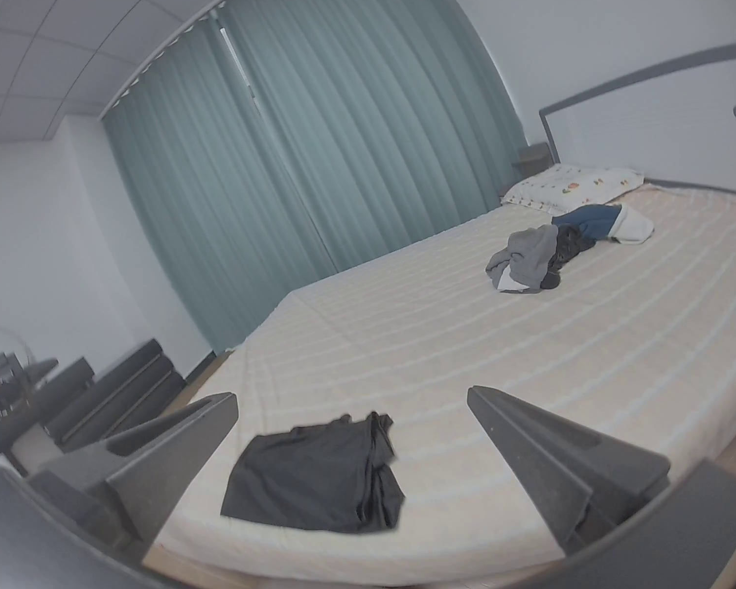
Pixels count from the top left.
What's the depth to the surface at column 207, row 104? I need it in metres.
Estimated at 1.425 m.
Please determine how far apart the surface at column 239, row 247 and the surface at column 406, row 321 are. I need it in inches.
Roughly 66.8 in in a straight line.
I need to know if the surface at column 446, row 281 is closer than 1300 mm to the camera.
yes
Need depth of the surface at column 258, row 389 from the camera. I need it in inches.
Roughly 28.3 in from the viewpoint.
